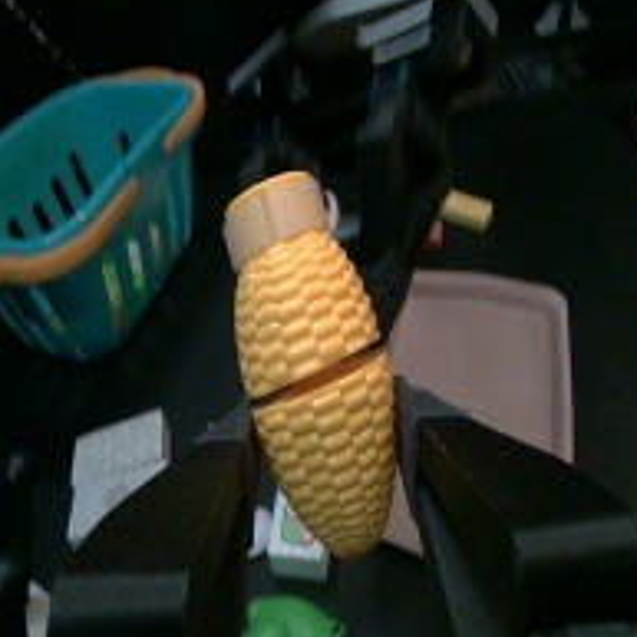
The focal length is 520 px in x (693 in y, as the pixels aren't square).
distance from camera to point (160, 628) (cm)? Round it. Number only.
7
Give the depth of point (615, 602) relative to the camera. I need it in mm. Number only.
72
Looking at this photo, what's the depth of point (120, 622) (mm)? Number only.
69
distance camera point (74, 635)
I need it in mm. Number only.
68
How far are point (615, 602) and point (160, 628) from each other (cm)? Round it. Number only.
6
